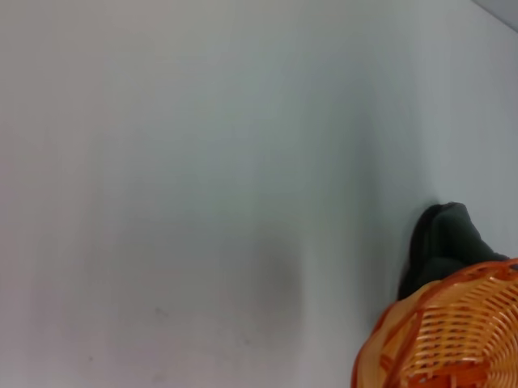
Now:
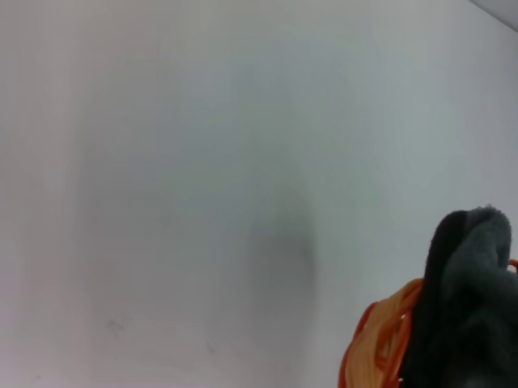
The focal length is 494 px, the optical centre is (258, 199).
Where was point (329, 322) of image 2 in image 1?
[349, 315]
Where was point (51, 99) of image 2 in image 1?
[100, 92]
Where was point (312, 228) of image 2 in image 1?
[335, 224]
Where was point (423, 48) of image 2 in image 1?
[441, 55]
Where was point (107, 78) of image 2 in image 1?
[150, 74]
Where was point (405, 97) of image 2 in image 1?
[423, 101]
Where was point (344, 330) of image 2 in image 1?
[363, 323]
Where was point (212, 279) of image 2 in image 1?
[242, 268]
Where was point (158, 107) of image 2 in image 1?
[196, 103]
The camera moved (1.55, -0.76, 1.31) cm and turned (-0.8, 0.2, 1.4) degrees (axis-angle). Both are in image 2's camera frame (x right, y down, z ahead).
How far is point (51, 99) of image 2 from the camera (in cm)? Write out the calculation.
In image 1: (100, 92)
Lens distortion: small
Without the rotation = (100, 92) rotated by (0.8, -0.2, -1.4) degrees = (95, 89)
Parallax in x = 95 − 51 = 44 px
Pixels from centre = 95 − 258 = -163 px
Depth = (focal length × move right − pixels from centre × move ahead) ÷ parallax = (494 × 1.55 − (-163) × 1.31) ÷ 44 = (765.7 − (-213.53)) ÷ 44 = 979.23 ÷ 44 = 22.3 cm
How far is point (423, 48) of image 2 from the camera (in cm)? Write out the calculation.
In image 1: (441, 55)
Lens distortion: small
Without the rotation = (441, 55) rotated by (0.8, -0.2, -1.4) degrees = (436, 43)
Parallax in x = 436 − 423 = 13 px
Pixels from centre = 436 − 258 = 178 px
Depth = (focal length × move right − pixels from centre × move ahead) ÷ parallax = (494 × 1.55 − 178 × 1.31) ÷ 13 = (765.7 − 233.18) ÷ 13 = 532.52 ÷ 13 = 41.0 cm
